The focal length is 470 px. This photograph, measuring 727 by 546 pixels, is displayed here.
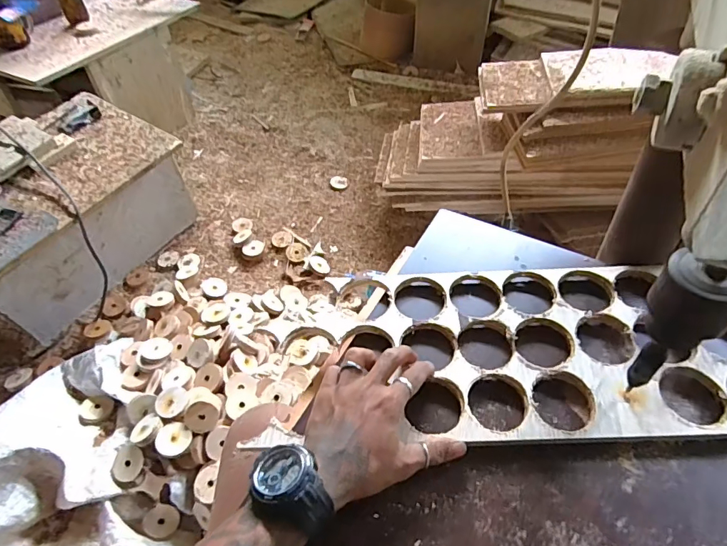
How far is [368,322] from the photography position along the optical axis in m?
0.49

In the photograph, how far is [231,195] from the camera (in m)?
1.35

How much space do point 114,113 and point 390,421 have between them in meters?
1.06

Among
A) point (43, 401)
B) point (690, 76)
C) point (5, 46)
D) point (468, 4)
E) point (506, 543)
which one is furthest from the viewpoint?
point (468, 4)

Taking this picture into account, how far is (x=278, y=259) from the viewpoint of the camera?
116.6 cm

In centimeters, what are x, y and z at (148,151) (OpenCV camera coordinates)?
(-45.9, -25.8, 99.1)

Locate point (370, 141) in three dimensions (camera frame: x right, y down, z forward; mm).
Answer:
(24, -420, 1492)

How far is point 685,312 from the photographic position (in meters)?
0.31

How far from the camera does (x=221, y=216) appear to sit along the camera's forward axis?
50.48 inches

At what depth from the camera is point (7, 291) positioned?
872 millimetres

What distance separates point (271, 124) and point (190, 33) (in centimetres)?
88.9

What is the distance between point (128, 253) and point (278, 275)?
1.185 feet

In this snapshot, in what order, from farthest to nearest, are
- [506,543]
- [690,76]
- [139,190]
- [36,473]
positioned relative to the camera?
[139,190]
[36,473]
[506,543]
[690,76]

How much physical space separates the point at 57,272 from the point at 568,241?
1.16 m

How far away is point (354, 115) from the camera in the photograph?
159.4 centimetres

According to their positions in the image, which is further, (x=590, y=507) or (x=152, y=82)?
(x=152, y=82)

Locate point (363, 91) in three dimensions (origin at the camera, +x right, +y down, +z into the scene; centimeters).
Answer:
(-0.1, -65.3, 167.7)

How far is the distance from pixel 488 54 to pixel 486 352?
5.155ft

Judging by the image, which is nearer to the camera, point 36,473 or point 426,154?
point 36,473

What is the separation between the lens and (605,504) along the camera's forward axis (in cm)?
37.8

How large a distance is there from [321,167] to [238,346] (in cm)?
73.2

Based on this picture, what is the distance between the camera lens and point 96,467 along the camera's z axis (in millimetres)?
745
